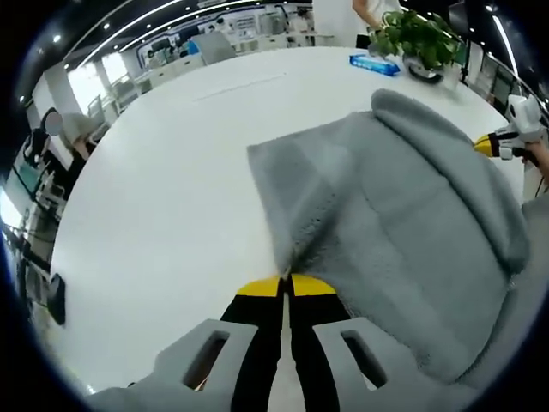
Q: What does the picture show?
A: A gripper with yellow tips is at the edge of a grey cloth on a white table in an office-like room.
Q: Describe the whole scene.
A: A grey cloth lies partly folded on a large white table, with a yellow-tipped gripper at its near edge and another yellow-tipped gripper at the right. A blue pack and a leafy plant are towards the far side. Behind them is a room with desks, people and bright strip lights on a dark ceiling.
Q: depth of pixel column 202, row 266
In mm, please. Number only.
A: 134
Q: From the camera's point of view, is pixel column 326, row 215 or the white table at column 163, row 198 farther away?
A: white table at column 163, row 198
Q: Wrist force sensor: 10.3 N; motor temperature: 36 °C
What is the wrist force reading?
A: 10.3 N
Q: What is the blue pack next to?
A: The blue pack is next to a green potted plant.
